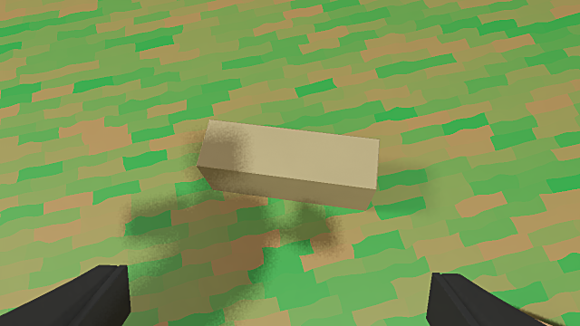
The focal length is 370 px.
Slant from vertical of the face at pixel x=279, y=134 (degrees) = 90°
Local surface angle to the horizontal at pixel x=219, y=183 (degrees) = 90°
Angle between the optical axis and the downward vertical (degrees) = 24°
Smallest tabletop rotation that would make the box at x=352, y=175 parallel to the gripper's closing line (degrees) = 8°
